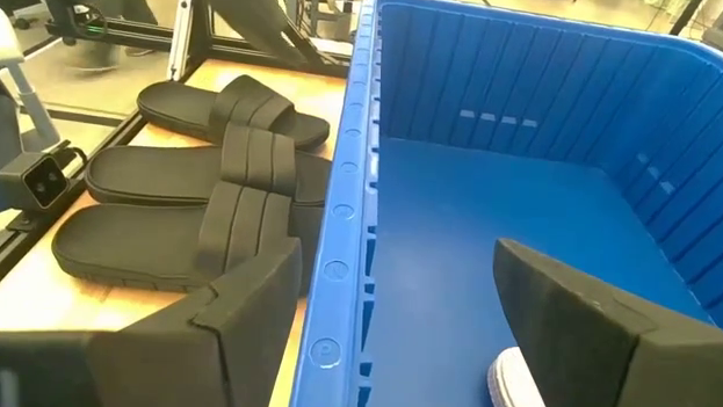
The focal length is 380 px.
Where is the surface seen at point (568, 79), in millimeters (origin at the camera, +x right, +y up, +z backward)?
(278, 167, -501)

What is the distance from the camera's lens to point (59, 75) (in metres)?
2.290

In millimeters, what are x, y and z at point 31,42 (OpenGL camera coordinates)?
(-2258, 1106, -2541)

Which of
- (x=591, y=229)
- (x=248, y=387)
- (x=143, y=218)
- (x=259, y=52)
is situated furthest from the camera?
(x=259, y=52)

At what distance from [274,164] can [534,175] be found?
37.5 centimetres

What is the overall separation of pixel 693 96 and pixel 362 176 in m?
0.493

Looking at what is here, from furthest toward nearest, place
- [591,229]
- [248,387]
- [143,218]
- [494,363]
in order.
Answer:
[591,229] > [143,218] > [494,363] > [248,387]

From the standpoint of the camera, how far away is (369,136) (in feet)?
0.740

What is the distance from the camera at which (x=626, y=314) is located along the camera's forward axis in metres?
0.066

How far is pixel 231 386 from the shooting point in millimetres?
65

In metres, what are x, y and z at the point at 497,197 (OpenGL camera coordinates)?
(0.181, 0.008, -0.500)

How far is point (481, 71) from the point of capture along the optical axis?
0.504m

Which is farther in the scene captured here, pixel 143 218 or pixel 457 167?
pixel 457 167

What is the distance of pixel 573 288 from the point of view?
0.076 m

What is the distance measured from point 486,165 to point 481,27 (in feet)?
0.621

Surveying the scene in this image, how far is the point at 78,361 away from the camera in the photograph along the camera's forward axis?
0.033m

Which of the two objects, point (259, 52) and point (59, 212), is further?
point (259, 52)

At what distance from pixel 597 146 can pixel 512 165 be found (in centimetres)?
13.0

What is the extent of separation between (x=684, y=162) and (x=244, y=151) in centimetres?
51.9

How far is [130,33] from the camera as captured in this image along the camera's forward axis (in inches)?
28.54

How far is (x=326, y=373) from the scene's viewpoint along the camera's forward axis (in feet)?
0.369

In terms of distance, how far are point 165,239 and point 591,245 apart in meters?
0.476

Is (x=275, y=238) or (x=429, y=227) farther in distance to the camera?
(x=429, y=227)
